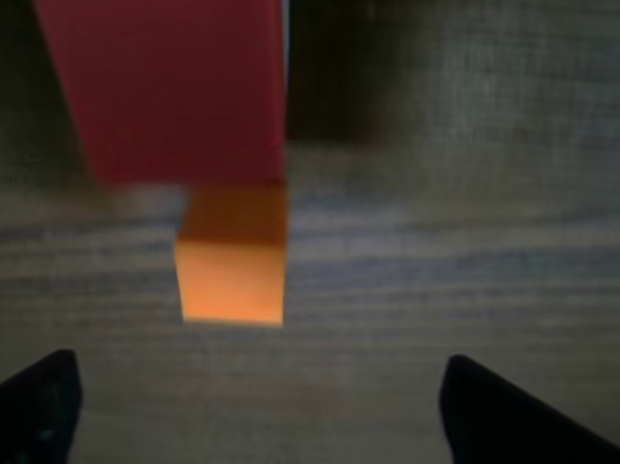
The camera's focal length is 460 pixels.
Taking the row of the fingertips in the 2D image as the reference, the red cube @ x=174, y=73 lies above it.
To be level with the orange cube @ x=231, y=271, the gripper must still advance 1.4 centimetres.
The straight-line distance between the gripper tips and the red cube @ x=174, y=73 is 6.9 centimetres.
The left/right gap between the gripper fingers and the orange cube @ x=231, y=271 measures 0.6 centimetres left.
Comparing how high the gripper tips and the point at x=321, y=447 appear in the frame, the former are higher.
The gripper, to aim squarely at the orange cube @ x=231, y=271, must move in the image up.
